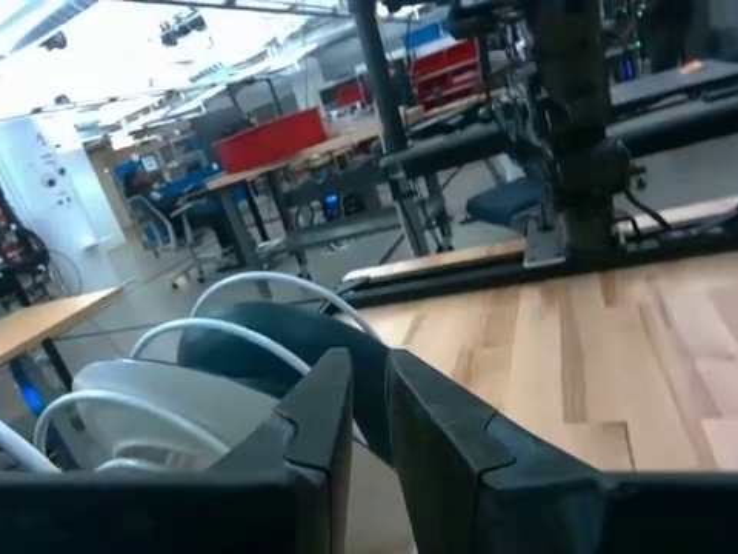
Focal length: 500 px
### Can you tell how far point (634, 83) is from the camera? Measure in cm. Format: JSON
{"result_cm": 129}

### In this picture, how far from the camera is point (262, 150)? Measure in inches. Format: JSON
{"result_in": 111}

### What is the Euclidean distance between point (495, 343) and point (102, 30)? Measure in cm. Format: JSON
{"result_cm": 559}

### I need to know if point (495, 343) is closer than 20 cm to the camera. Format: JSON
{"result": false}

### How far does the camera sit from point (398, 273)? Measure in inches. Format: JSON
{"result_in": 31}

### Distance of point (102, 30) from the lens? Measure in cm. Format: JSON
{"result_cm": 469}

